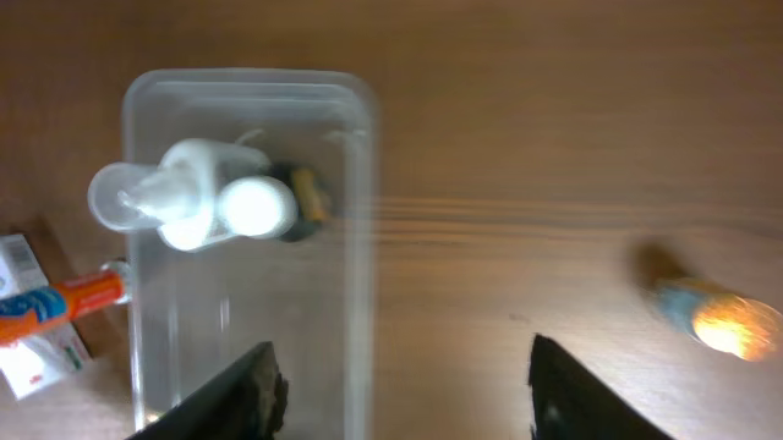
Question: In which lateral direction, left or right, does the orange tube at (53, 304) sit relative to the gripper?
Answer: left

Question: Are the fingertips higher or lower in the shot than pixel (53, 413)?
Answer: higher

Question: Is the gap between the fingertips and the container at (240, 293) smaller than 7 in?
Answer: no

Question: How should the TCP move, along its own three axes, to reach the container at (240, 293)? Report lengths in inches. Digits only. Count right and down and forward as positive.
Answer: (-4.8, 4.7, 7.8)

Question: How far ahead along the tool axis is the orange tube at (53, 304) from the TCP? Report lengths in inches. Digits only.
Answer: 5.3

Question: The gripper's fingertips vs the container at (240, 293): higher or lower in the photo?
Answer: lower

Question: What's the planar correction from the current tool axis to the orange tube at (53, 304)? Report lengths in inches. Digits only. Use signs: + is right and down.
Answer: (-8.5, 3.3)

